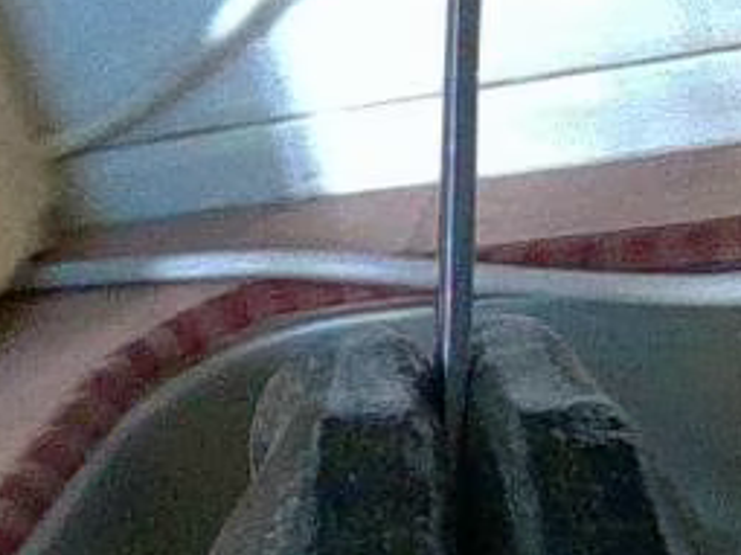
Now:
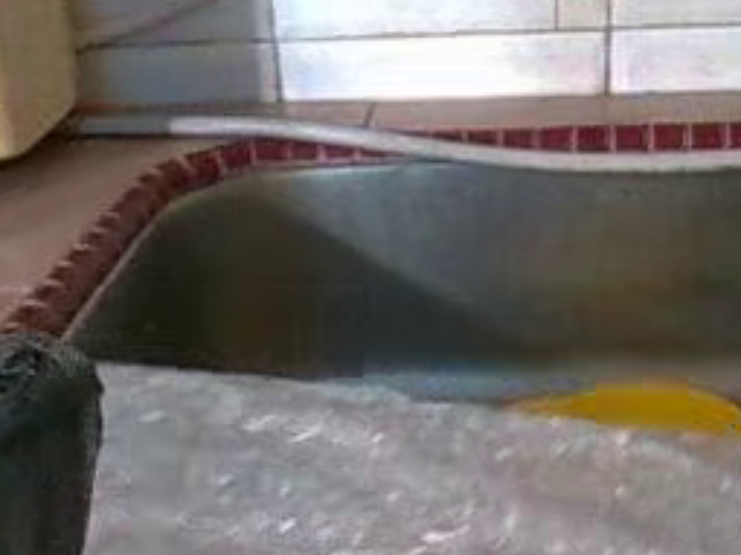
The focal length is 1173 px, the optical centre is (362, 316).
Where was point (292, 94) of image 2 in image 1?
[332, 186]
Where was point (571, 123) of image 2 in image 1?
[728, 211]
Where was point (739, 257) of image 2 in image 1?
out of view
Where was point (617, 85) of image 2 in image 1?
out of view
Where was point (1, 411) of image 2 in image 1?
on the gripper
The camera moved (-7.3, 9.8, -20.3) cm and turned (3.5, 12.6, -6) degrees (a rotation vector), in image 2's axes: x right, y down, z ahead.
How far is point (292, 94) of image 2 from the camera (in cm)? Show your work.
In image 1: (332, 186)
Lens distortion: small
Without the rotation = (332, 186) rotated by (-3.5, -12.6, 6) degrees = (80, 239)
Disparity in x = 80 - 292 = -212 px
Pixels from centre = 80 - 362 = -282 px
Depth = (focal length * move right - pixels from centre * move ahead) / disparity = (1173 * (-7.3) - (-282) * (-20.3)) / (-212) = (-8562.9 - 5724.6) / (-212) = -14287.5 / (-212) = 67.4 cm
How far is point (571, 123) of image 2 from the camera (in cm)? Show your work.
In image 1: (728, 211)
Lens distortion: small
Without the rotation = (728, 211) rotated by (-3.5, -12.6, 6) degrees = (464, 310)
Disparity in y = 310 - 123 = 187 px
Pixels from centre = 310 - 316 = -6 px
Depth = (focal length * move down - pixels from centre * move ahead) / disparity = (1173 * 9.8 - (-6) * (-20.3)) / 187 = (11495.4 - 121.8) / 187 = 11373.6 / 187 = 60.8 cm
